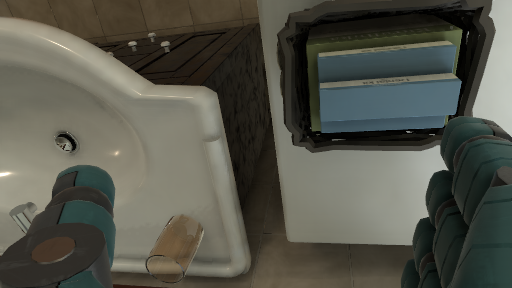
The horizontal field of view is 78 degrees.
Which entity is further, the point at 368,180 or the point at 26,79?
the point at 26,79

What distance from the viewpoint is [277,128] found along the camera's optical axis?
46.9cm

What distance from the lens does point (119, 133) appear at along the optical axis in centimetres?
66.8

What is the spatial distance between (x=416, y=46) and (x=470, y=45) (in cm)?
5.9

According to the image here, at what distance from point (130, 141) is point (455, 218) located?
631mm

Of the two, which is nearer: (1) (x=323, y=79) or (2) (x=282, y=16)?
(1) (x=323, y=79)

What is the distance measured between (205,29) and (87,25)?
500 mm

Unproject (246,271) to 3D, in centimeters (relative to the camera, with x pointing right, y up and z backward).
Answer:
(-2.0, -27.1, -67.7)

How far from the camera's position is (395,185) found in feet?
1.58

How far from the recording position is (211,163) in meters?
0.53

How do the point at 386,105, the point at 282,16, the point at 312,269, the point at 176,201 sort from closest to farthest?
the point at 386,105 < the point at 282,16 < the point at 176,201 < the point at 312,269

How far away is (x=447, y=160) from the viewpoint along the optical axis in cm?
14.0

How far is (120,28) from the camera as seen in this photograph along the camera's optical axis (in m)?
1.29

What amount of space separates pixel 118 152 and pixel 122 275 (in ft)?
0.92

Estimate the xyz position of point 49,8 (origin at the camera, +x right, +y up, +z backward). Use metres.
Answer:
(-0.837, 0.549, -1.294)

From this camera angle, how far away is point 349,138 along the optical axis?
1.176ft

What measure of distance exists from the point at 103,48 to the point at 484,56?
120.9cm

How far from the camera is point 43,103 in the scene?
0.68 meters

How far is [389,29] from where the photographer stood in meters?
0.30

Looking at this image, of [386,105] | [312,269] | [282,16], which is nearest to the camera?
[386,105]

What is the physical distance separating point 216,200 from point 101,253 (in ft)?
1.59

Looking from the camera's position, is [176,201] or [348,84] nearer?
[348,84]

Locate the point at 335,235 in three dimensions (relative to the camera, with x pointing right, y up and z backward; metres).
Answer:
(0.138, -0.159, -0.553)
